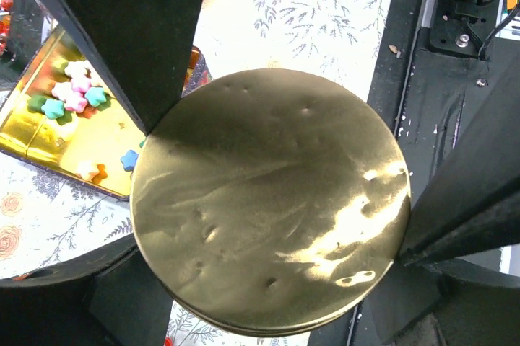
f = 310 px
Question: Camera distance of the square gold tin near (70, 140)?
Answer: It's 353 mm away.

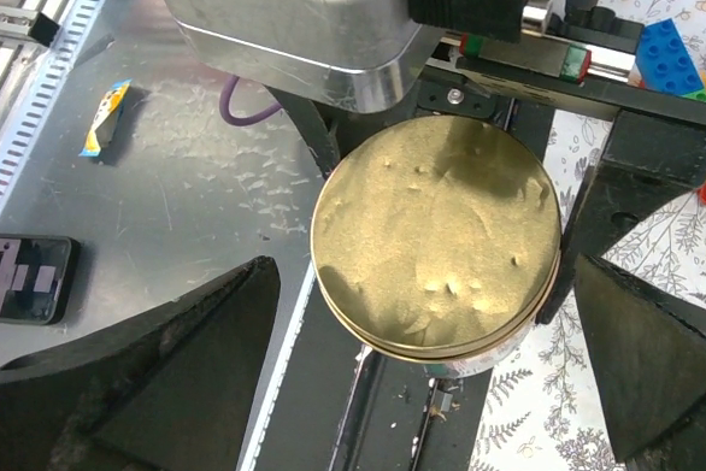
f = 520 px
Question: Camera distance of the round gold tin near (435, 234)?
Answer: It's 167 mm away.

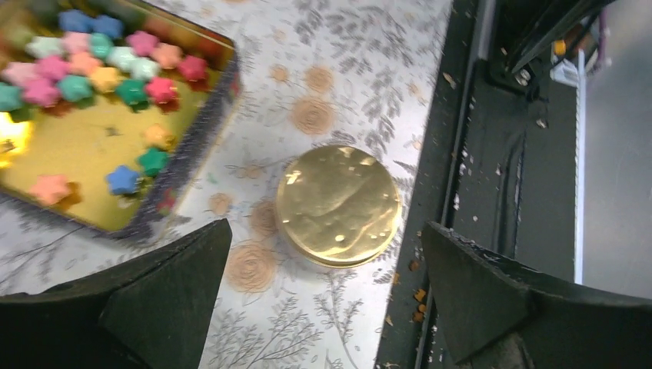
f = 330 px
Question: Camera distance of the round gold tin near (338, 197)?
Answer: It's 220 mm away.

